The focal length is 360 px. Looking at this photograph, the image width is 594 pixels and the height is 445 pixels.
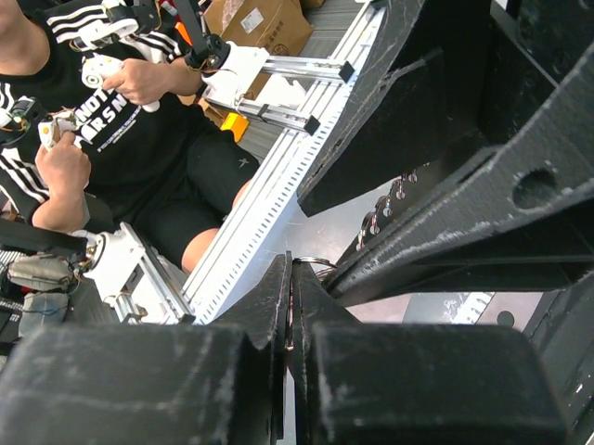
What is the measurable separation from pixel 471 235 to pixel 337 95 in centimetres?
62.8

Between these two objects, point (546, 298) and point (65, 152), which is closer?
point (546, 298)

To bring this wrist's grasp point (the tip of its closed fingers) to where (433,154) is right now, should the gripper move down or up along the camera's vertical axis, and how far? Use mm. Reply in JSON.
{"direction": "up", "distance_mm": 45}

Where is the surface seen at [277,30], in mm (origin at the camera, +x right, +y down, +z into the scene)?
(-129, -1166, 2191)

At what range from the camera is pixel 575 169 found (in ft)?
0.21

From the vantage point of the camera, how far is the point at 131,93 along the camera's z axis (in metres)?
0.76

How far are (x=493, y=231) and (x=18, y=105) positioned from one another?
95.1cm

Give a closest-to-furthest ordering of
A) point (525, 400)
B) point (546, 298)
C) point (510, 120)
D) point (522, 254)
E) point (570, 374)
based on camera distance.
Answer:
point (525, 400), point (522, 254), point (510, 120), point (570, 374), point (546, 298)

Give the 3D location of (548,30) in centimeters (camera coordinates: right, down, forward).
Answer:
(6.1, -4.7, 8.9)

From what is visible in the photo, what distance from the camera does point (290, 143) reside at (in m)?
0.69

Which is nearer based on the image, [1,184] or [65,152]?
[65,152]

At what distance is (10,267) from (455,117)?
413.4 cm

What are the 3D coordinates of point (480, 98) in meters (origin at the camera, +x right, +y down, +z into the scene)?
(0.065, -0.044, 0.129)

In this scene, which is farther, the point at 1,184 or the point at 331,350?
the point at 1,184

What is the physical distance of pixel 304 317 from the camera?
0.08 metres

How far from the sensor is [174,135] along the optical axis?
3.026 feet

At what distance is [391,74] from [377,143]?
0.084 ft

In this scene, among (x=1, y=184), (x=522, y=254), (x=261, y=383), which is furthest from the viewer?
(x=1, y=184)

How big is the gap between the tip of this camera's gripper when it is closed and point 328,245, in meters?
0.40

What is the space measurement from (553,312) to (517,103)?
0.32 metres

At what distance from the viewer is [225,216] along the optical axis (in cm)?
94.8

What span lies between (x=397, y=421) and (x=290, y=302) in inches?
2.70

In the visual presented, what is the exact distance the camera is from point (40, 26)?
29.71 inches

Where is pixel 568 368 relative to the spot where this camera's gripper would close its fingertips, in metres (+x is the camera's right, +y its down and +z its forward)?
(0.245, 0.113, 0.173)

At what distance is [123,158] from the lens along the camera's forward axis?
85.9cm

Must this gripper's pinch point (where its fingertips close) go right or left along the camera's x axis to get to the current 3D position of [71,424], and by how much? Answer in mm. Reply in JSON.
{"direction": "left", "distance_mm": 16}

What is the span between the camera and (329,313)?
86 mm
